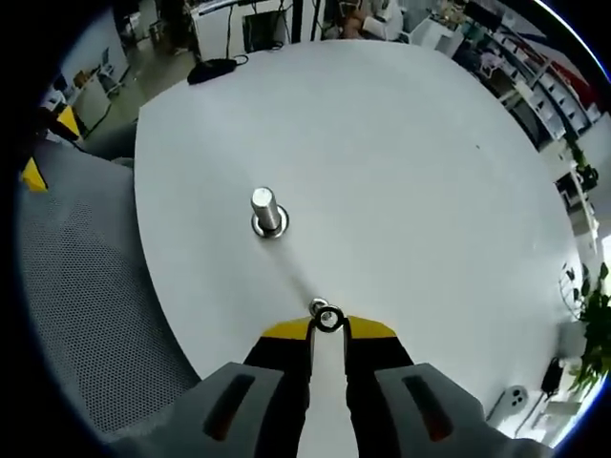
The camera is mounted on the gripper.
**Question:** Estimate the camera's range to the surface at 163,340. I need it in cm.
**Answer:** 15.2

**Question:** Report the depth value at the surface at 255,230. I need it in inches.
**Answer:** 7.6

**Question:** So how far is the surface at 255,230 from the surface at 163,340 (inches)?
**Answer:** 6.9

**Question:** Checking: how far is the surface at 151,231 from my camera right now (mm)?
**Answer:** 187

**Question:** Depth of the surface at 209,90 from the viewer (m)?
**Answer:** 0.274

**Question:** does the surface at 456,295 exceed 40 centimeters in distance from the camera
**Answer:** No.

